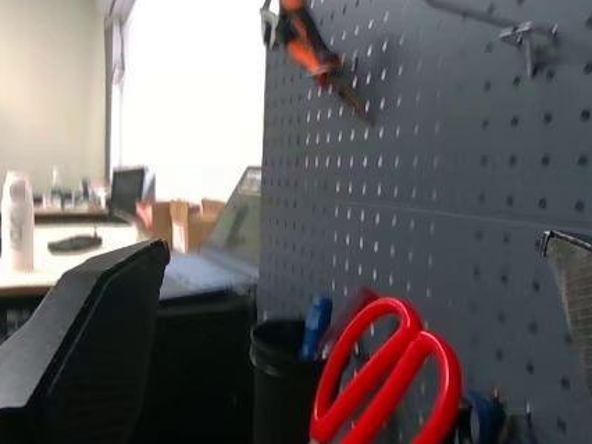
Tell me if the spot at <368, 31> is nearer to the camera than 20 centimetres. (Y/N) N
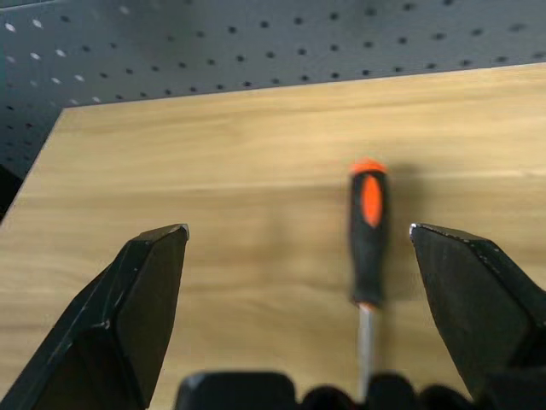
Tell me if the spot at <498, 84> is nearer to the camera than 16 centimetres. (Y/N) N
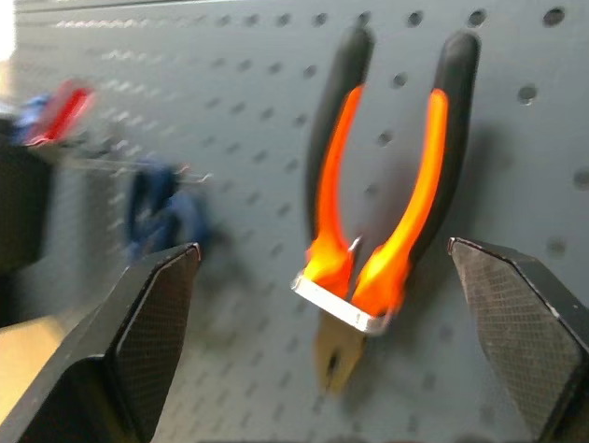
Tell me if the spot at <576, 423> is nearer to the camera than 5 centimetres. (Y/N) N
